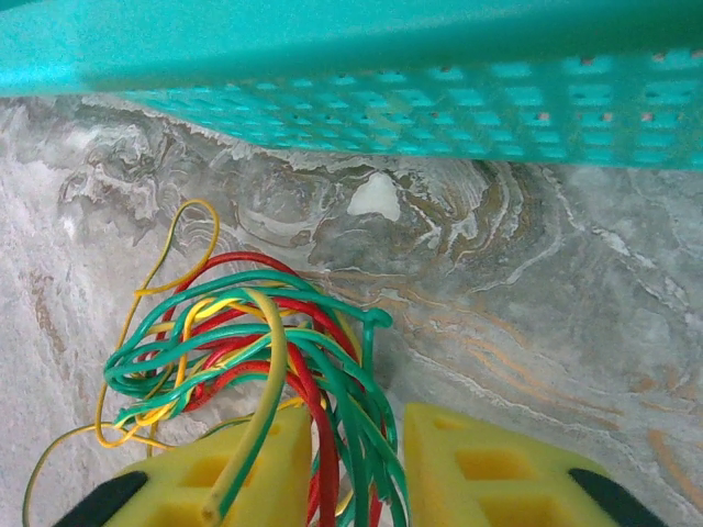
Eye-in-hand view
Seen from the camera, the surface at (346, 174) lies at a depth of 6.5in.
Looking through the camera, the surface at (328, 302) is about 5.3in away.
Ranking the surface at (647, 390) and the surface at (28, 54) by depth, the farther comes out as the surface at (647, 390).
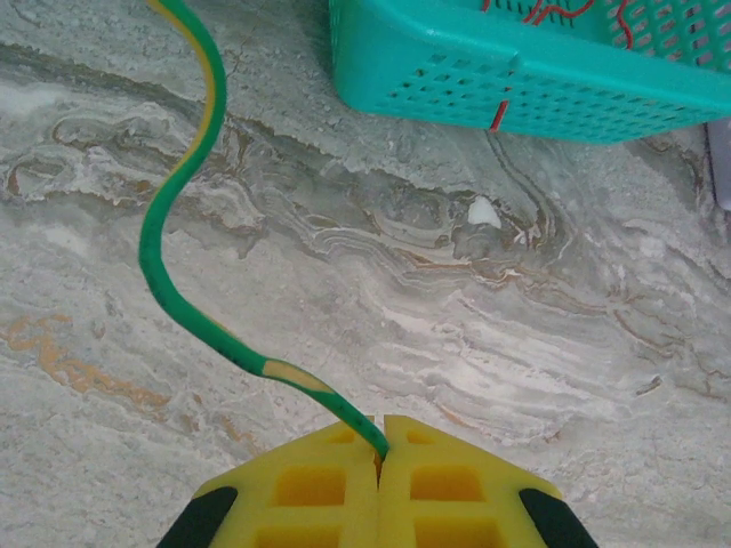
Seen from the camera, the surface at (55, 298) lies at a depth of 6.8in.
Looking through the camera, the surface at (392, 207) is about 9.2in away.
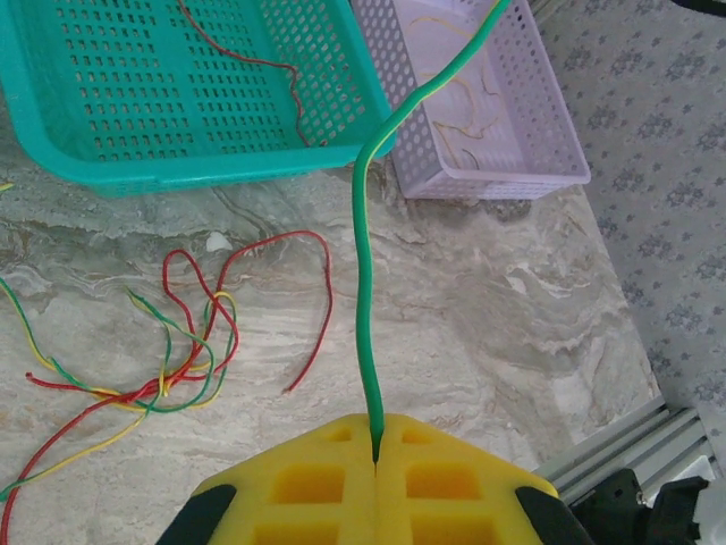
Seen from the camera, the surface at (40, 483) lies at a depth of 10.9in.
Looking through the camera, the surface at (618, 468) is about 21.8in away.
